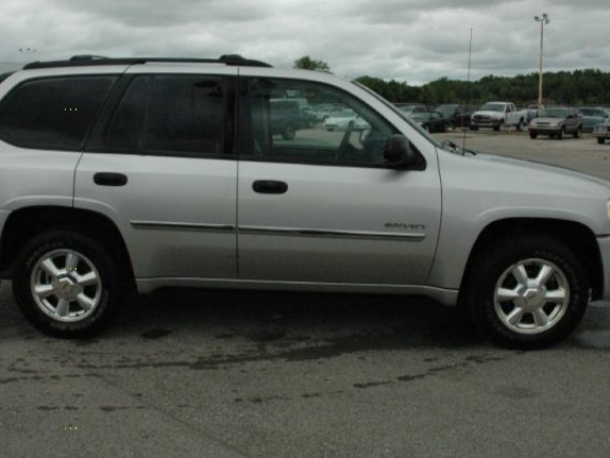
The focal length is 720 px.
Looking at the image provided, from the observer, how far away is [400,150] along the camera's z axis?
4458 millimetres

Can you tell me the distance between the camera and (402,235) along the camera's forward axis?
4599 mm

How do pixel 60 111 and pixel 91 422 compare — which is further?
pixel 60 111

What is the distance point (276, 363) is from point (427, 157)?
162 centimetres

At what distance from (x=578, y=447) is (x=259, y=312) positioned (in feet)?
8.74

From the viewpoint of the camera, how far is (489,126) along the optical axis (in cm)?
4385

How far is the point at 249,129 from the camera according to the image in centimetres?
469

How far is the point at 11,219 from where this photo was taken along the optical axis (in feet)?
15.6

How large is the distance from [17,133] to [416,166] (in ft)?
8.76

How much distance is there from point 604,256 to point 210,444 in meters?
2.82

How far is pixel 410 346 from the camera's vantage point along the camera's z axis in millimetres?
4887

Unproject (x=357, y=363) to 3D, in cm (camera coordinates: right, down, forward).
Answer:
(33, 85, 457)

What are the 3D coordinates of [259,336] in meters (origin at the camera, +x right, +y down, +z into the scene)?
(-0.32, 0.75, 5.05)

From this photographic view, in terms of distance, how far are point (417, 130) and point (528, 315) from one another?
1423 mm

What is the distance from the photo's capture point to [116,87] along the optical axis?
4808 millimetres

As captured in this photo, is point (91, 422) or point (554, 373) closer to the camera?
point (91, 422)

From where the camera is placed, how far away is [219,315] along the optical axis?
18.0ft

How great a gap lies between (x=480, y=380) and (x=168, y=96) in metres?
2.68

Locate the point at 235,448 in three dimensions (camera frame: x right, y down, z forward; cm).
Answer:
(-33, 104, 344)

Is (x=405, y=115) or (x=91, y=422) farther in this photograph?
(x=405, y=115)

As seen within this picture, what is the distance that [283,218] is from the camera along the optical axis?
15.0 ft
